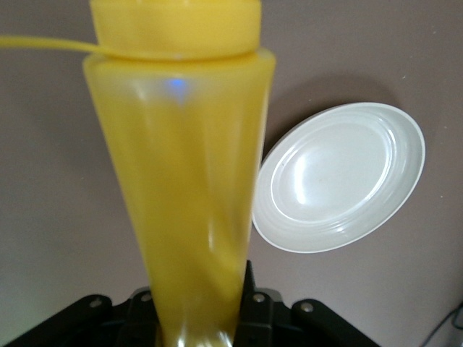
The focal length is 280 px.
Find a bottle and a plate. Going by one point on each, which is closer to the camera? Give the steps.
Bottle: pixel (181, 90), depth ≈ 15.8 cm
Plate: pixel (341, 173), depth ≈ 31.9 cm
Compare the depths: 15.8 < 31.9
Answer: bottle
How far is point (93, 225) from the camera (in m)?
0.30
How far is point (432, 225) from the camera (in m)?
0.42
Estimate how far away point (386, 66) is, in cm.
26.2
